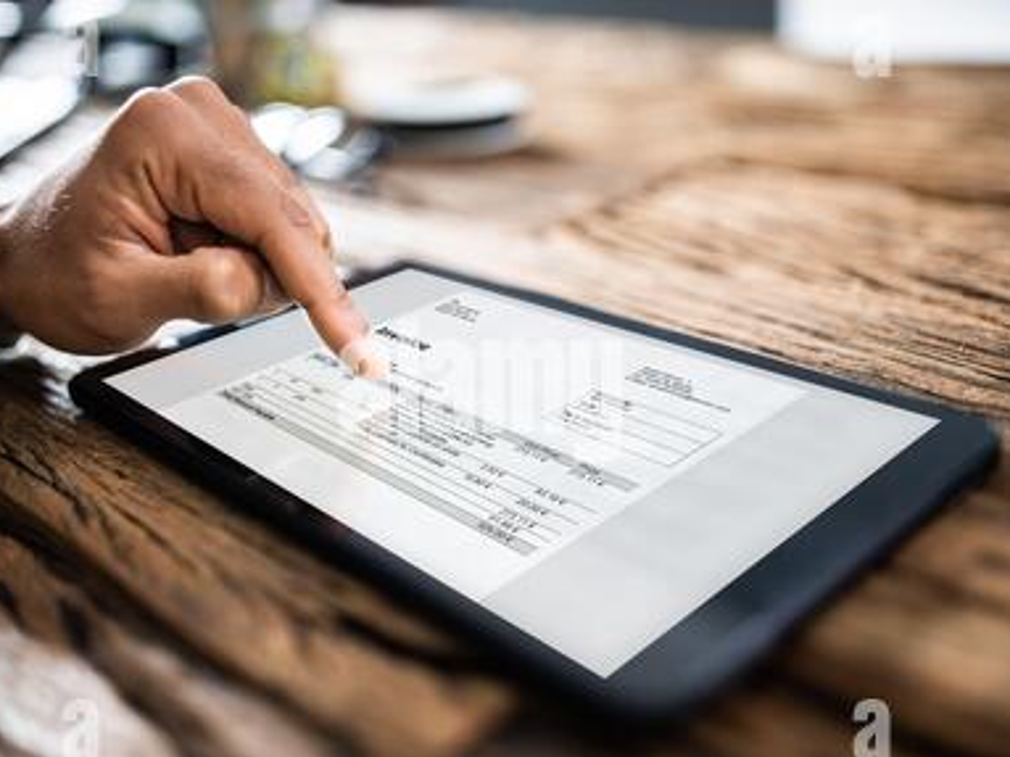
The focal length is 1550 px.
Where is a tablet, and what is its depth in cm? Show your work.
Location: (555, 470)
Edge pixels: (72, 383), (911, 526)
Size in the image = √((911 − 72)² + (526 − 383)²) = 851 px
Actual size ≈ 23.5 cm
Depth = focal length × actual size ÷ size in the image = 1550 × 23.5 ÷ 851 = 42.8 cm
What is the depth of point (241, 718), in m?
0.37
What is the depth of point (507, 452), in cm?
43.7
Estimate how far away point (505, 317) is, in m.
0.53
